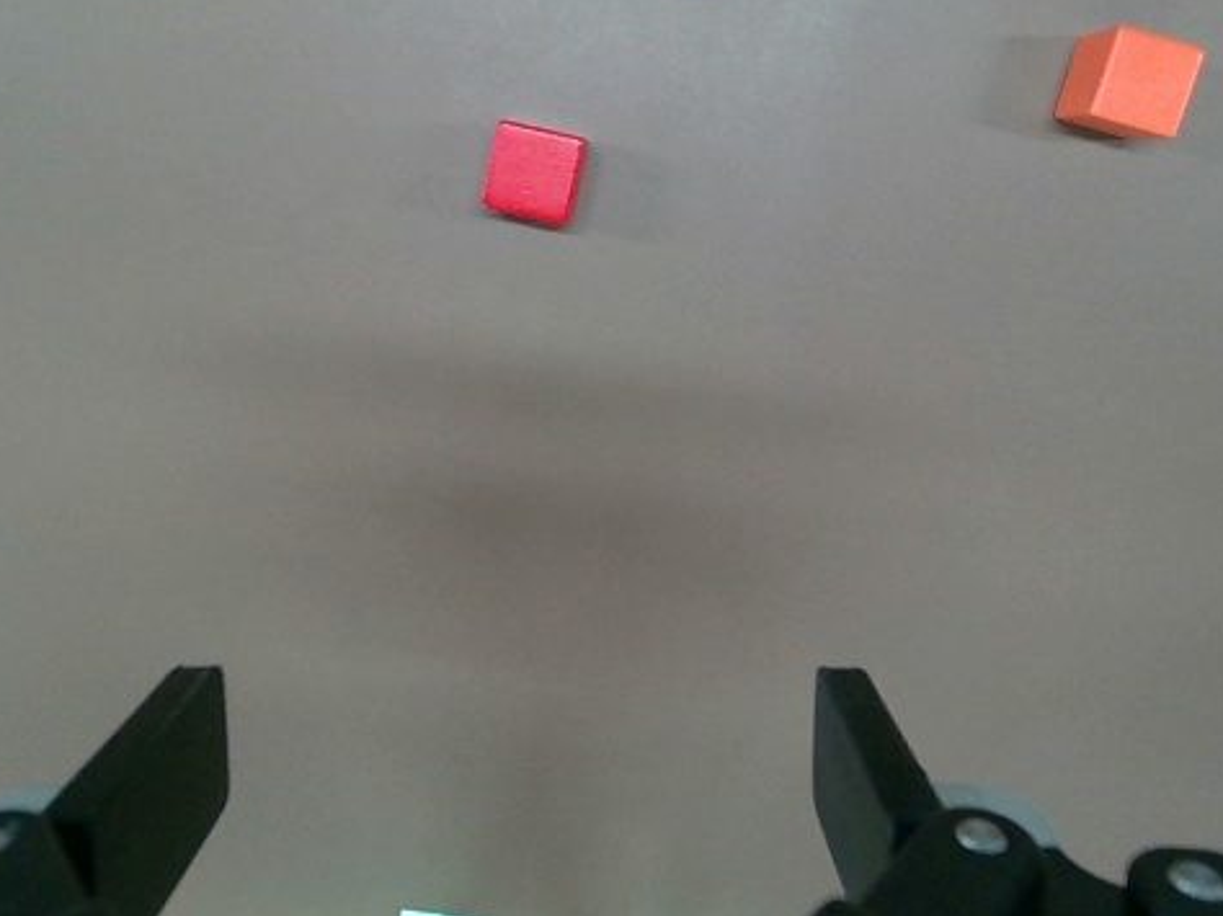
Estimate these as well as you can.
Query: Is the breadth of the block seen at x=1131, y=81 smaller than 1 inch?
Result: nope
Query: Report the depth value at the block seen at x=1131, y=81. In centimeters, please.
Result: Looks like 52.6 centimeters.
